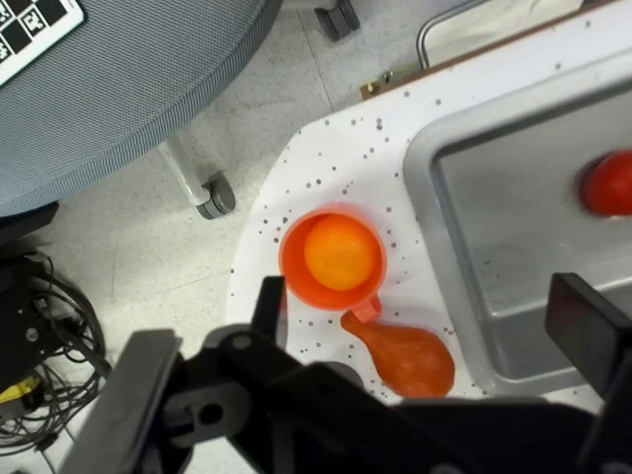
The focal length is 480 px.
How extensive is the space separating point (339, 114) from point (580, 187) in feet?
0.54

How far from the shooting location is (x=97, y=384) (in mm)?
1080

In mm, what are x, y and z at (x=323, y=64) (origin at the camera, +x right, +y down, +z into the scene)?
(13, -281, 785)

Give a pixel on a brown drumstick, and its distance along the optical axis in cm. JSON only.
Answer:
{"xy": [414, 363], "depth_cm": 26.8}

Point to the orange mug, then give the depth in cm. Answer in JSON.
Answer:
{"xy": [293, 266], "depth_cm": 26.9}

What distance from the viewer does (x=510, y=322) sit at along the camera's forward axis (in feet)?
1.12

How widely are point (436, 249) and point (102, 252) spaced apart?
0.86m

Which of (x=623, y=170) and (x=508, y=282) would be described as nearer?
(x=623, y=170)

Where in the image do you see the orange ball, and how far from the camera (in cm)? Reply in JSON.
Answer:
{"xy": [342, 252], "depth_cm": 25.9}

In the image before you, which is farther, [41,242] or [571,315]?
[41,242]

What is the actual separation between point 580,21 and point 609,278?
17.6cm

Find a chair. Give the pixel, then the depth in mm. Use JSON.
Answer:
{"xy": [134, 79], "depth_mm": 388}

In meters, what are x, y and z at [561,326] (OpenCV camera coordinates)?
(0.078, 0.028, 0.150)

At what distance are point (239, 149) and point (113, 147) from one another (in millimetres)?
451

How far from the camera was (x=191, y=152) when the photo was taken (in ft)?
2.87

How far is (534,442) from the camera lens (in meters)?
0.08

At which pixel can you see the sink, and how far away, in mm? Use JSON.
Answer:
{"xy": [509, 224], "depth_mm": 325}

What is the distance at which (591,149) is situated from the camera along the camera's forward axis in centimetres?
29.9

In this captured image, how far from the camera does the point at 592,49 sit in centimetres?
24.2

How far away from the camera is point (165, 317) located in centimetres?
100.8

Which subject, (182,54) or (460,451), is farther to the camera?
(182,54)

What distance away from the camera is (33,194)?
44.2 cm

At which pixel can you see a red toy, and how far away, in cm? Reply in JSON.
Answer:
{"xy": [628, 181], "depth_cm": 27.8}
